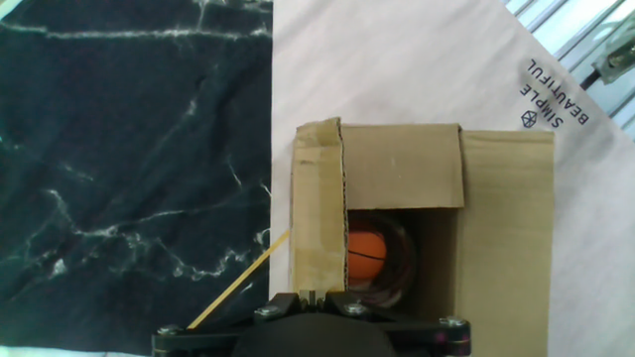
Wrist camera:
If I'm looking through this camera, how far away is point (357, 241) (millimeters)? Digits only.
=> 380
What's the distance from my viewpoint to point (570, 56) (millimeters)? Digits only.
=> 459
Camera distance of point (431, 219) (millimeters)? Digits only.
=> 348
What is the distance between the camera and point (3, 56) (millimeters)? Digits only.
=> 417
Find the real distance, not the image one, between point (3, 56) and point (63, 172). Report lengths in millimeters. Digits only.
=> 121
Estimate the camera's range to point (63, 172). Report lengths in millimeters. Digits only.
=> 421
Give me the depth of point (214, 39). Report lengths in millimeters. Digits only.
=> 432
